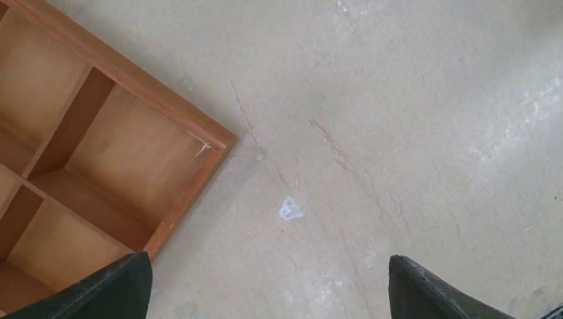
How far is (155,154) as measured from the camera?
320mm

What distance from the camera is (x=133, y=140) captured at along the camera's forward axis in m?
0.319

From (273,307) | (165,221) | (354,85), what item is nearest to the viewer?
(165,221)

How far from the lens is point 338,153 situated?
12.45 inches

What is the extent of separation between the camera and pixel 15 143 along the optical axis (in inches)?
12.36

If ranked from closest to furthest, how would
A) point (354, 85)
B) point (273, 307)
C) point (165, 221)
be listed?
1. point (165, 221)
2. point (354, 85)
3. point (273, 307)

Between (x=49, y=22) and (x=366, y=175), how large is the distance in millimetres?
214

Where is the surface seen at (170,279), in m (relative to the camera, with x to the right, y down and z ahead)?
(-0.081, 0.088, 0.337)

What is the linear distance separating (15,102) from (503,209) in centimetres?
34.1

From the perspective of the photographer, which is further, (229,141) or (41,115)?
(41,115)

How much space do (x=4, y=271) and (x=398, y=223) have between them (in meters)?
0.278

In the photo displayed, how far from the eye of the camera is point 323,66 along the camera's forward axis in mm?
308

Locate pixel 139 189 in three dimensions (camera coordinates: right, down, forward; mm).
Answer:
(-98, 21, 325)

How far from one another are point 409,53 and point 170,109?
15.5 cm

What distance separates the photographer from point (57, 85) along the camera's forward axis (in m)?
0.316

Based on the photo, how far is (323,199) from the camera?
12.66 inches

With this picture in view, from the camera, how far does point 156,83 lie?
0.984ft

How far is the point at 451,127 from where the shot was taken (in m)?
0.310

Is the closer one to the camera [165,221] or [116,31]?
[165,221]

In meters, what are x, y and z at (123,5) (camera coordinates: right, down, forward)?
(-0.102, -0.099, 0.309)

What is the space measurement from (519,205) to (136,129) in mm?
267

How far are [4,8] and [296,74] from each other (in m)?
0.192

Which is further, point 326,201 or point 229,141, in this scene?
point 326,201
